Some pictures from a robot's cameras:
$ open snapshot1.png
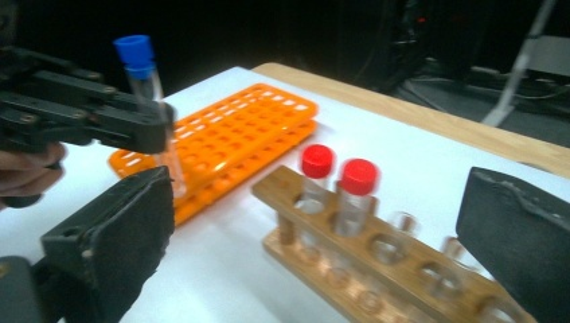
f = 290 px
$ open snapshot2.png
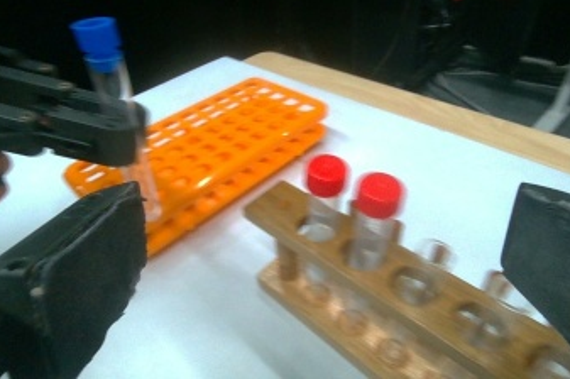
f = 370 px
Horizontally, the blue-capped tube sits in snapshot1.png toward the left.
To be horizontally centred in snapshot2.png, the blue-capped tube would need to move right.
